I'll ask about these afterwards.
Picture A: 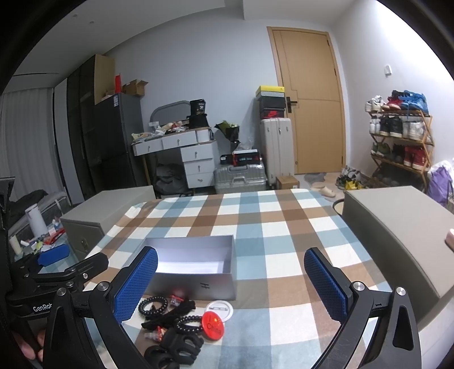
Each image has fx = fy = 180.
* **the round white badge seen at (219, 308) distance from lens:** 220 millimeters
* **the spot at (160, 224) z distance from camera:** 495 millimeters
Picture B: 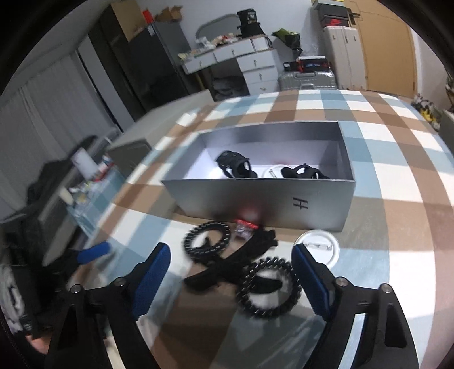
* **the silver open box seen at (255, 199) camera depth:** 143 millimeters
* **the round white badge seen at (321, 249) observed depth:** 131 millimeters
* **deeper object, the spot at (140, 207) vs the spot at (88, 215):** The spot at (88, 215)
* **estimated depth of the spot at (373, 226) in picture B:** 124 millimeters
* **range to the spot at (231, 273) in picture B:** 131 millimeters
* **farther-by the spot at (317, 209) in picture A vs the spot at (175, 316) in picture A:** 266 millimeters
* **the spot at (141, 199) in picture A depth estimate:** 663 millimeters
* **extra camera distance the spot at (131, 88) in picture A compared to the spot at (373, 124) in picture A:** 674 millimeters
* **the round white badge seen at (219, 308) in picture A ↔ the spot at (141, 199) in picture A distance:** 593 millimeters
